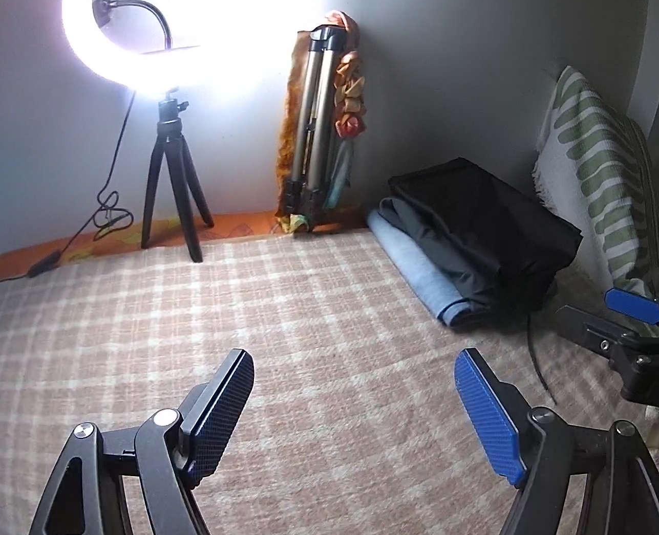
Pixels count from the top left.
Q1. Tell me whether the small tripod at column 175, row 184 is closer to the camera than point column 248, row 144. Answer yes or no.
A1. Yes

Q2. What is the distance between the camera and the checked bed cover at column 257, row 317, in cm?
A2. 32 centimeters

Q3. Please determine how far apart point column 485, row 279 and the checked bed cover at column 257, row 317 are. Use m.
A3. 0.25 meters

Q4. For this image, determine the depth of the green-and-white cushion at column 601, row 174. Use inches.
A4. 18 inches

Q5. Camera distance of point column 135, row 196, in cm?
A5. 40 centimeters

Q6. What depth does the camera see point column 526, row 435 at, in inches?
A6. 2 inches

